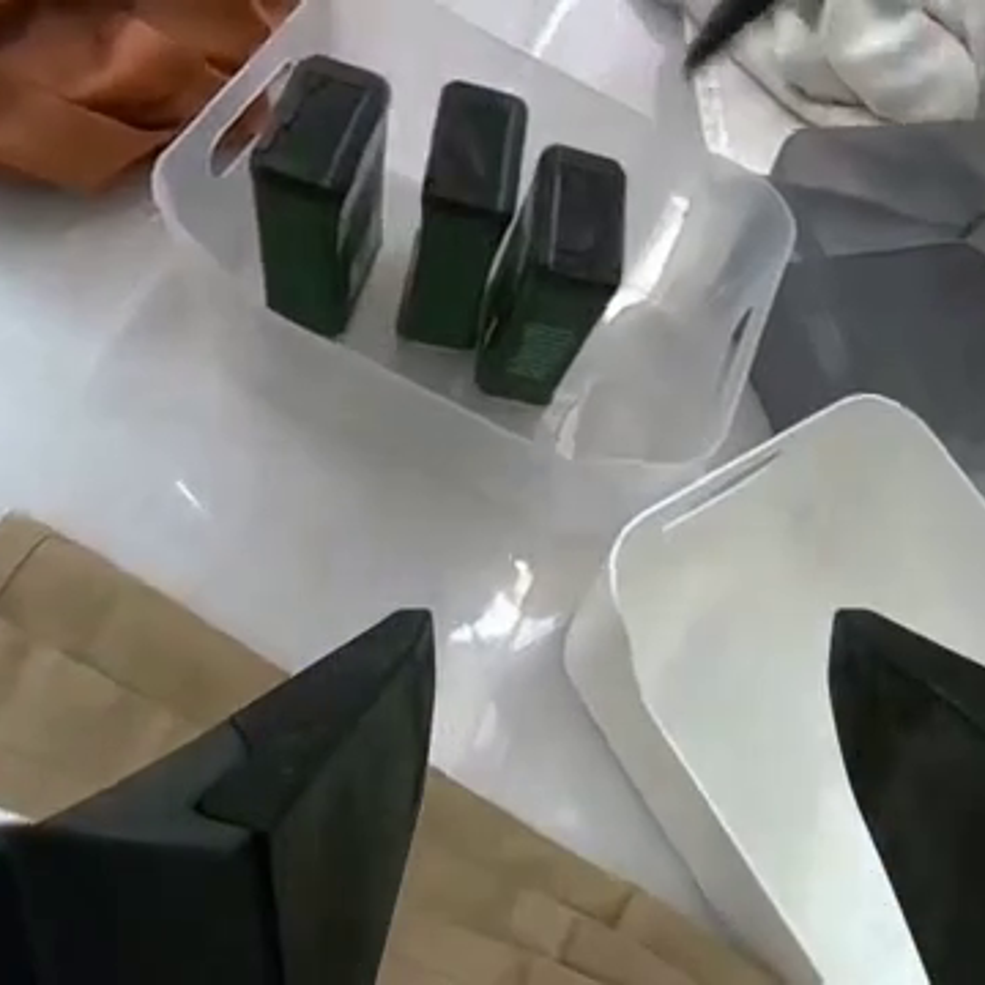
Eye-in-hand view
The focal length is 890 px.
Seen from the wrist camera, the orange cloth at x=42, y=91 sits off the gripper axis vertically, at 8.5 cm up.
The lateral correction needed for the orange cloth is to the left.
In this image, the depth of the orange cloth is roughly 30.8 cm.
